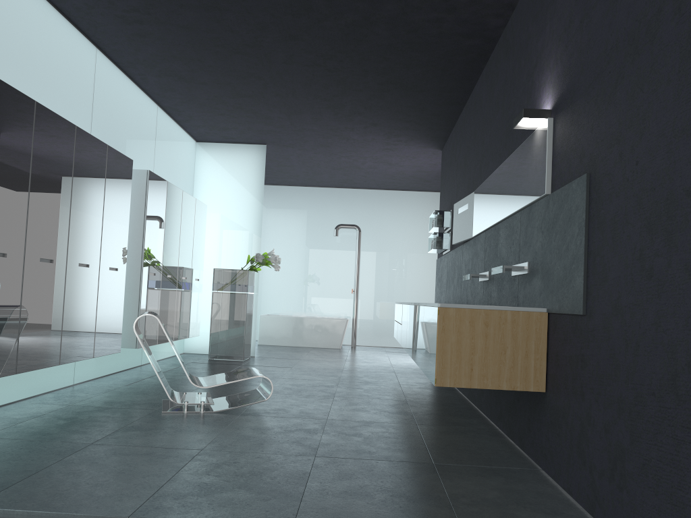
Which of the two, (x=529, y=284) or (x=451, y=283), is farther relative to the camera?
(x=451, y=283)

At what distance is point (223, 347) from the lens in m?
9.72

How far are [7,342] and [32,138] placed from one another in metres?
1.64

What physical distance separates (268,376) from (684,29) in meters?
6.63

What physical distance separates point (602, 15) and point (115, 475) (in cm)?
379

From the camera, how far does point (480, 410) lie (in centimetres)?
613

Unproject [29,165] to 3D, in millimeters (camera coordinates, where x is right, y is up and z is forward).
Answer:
(-2544, 857, 4814)

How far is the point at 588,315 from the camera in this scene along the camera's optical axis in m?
3.31

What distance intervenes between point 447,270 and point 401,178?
15.1ft

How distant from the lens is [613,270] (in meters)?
3.00

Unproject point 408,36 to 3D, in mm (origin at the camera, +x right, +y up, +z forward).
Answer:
(641, 2400, 6082)

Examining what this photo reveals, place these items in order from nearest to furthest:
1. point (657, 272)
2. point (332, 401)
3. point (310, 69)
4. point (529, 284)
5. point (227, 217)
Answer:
point (657, 272) → point (529, 284) → point (332, 401) → point (310, 69) → point (227, 217)

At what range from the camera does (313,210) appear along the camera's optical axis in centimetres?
1445

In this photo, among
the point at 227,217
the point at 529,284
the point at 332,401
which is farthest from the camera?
the point at 227,217

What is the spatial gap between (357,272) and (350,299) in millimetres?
991

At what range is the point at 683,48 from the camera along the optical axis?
2.42 m

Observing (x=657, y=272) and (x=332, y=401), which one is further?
(x=332, y=401)

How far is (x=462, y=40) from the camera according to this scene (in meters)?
6.13

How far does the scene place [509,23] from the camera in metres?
5.64

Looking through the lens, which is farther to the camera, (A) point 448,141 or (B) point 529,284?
(A) point 448,141

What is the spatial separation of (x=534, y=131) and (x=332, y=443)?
9.28ft

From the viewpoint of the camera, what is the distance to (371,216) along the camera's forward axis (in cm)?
1440

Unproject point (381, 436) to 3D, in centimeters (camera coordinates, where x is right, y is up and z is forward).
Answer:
(29, -131, 477)
